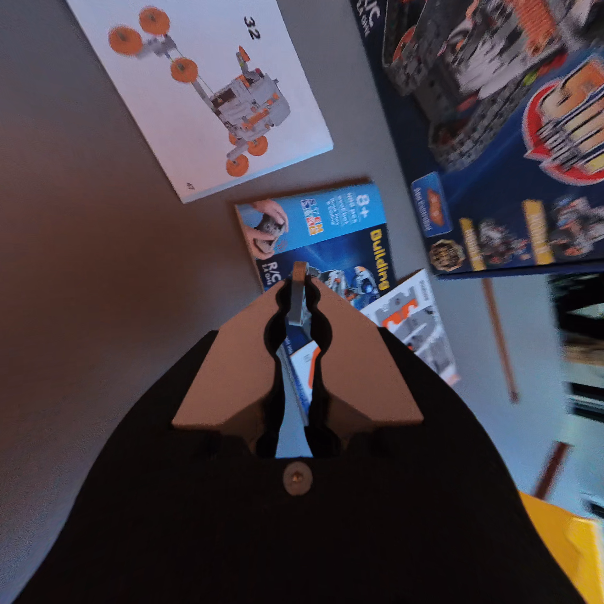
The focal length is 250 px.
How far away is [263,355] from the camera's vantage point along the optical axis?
0.084 m

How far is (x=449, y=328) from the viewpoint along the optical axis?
275 mm

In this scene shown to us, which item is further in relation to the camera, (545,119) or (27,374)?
(545,119)

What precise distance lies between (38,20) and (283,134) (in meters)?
0.125

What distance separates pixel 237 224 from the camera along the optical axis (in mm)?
162

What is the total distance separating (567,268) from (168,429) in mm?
247

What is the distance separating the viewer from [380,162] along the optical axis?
22.4 centimetres

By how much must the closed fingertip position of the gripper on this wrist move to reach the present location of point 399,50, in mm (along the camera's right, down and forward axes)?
(76, -178, 40)

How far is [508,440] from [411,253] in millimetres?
311

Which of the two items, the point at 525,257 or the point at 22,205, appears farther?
the point at 525,257

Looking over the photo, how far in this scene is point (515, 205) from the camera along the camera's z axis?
179 mm

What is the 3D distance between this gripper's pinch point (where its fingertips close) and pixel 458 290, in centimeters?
22.0

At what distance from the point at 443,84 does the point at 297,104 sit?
4.12 inches

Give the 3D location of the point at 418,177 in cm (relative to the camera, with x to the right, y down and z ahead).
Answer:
(10.3, -11.0, 22.5)

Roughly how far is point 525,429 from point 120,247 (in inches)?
20.83

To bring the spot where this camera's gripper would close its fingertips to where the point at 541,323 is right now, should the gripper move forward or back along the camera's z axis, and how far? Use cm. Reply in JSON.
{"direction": "forward", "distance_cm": 24.3}

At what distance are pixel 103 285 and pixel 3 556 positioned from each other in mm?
124

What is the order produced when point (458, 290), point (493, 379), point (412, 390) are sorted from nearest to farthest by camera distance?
point (412, 390) < point (458, 290) < point (493, 379)

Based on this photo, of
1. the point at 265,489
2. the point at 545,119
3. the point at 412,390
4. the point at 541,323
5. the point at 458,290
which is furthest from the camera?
the point at 541,323

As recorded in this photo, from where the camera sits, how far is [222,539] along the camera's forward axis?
43 mm

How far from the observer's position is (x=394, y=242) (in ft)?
0.763

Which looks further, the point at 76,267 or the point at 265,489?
the point at 76,267

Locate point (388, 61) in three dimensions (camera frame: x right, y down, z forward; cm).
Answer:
(6.9, -19.2, 20.2)

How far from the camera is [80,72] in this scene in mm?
124

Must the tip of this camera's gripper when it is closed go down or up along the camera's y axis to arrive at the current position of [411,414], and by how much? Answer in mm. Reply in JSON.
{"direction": "down", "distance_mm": 42}

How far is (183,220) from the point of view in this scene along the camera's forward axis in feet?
0.482

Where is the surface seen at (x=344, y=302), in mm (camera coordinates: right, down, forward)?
(18, 0, 111)
